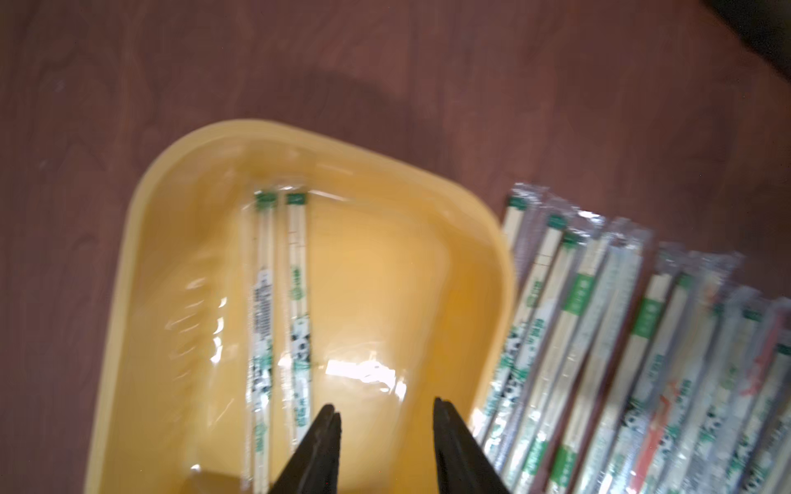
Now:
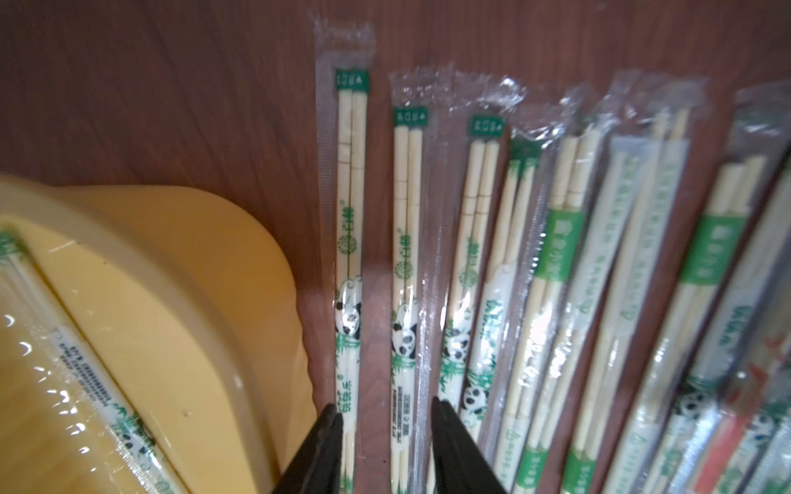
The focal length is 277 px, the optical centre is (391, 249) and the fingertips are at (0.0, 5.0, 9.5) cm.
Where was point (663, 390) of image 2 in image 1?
[619, 403]
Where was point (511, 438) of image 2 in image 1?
[529, 426]
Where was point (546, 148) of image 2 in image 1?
[582, 241]
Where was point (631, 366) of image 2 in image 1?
[604, 382]
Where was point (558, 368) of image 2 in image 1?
[565, 376]
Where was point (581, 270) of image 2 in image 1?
[588, 311]
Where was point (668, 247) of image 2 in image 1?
[627, 311]
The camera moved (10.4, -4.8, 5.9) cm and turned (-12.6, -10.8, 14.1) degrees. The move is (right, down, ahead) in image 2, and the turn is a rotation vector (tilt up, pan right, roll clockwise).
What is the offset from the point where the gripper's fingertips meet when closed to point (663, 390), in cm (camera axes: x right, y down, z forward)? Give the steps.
In image 1: (619, 403)
Lens distortion: small
With the camera's turn undone = (619, 403) rotated by (12.6, 10.8, -14.1) degrees = (728, 282)
Disparity in y = 282 - 390 = -108 px
Pixels from centre = 282 - 249 = 33 px
Depth = (focal length · move down - pixels from centre · move ahead) / disparity = (277 · (-4.8) - 33 · 5.9) / (-108) = (-1329.6 - 194.7) / (-108) = -1524.3 / (-108) = 14.1 cm
Right of the camera ≈ 13.9 cm
Down from the camera ≈ 6.7 cm
Offset = (right, down, depth) - fingertips = (13.9, 6.7, 14.1) - (0.0, 5.0, 9.5) = (13.9, 1.7, 4.6) cm
Between the fingers? no
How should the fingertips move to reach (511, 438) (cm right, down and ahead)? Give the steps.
In image 1: (529, 426)
Lens distortion: small
With the camera's turn undone = (529, 426) rotated by (12.6, 10.8, -14.1) degrees = (618, 322)
Disparity in y = 322 - 438 = -116 px
Pixels from centre = 322 - 249 = 73 px
Depth = (focal length · move down - pixels from centre · move ahead) / disparity = (277 · (-4.8) - 73 · 5.9) / (-116) = (-1329.6 - 430.7) / (-116) = -1760.3 / (-116) = 15.2 cm
Right of the camera ≈ 6.6 cm
Down from the camera ≈ 9.7 cm
Offset = (right, down, depth) - fingertips = (6.6, 9.7, 15.2) - (0.0, 5.0, 9.5) = (6.6, 4.7, 5.7) cm
Between the fingers? no
